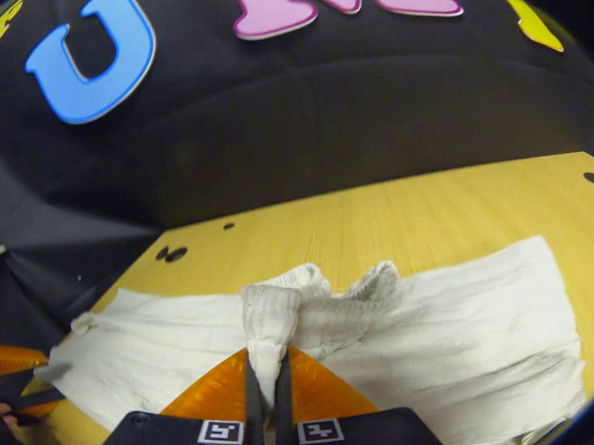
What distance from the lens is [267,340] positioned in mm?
120

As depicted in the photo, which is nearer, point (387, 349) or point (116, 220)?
point (387, 349)

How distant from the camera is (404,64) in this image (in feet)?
1.075

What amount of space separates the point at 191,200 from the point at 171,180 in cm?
6.8

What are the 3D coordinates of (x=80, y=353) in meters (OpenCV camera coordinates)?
(-0.305, 0.214, 0.237)

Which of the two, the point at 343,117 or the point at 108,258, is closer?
the point at 343,117

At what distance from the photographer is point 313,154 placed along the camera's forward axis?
1.507 feet

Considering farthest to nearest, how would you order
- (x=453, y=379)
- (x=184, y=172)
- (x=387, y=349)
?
(x=184, y=172)
(x=387, y=349)
(x=453, y=379)

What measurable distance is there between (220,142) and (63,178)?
465mm

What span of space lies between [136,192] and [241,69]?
39.0 centimetres

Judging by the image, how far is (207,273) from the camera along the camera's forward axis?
0.386 meters

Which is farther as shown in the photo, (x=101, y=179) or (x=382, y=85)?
(x=101, y=179)

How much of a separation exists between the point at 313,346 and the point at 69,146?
0.685 meters

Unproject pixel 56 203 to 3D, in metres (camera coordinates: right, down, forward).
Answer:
(-0.681, -0.076, 0.522)

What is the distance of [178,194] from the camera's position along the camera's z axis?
1.747 feet

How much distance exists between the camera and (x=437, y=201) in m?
0.371

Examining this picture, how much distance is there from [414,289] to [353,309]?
0.072 metres

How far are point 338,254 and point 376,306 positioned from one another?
135 mm

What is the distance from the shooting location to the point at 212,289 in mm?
341

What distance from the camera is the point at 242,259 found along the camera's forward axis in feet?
1.288

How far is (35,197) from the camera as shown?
1.632 feet

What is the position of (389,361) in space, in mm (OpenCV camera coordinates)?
(71, 111, 158)

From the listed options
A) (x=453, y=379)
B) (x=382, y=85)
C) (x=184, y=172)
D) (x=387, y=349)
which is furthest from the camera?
(x=184, y=172)
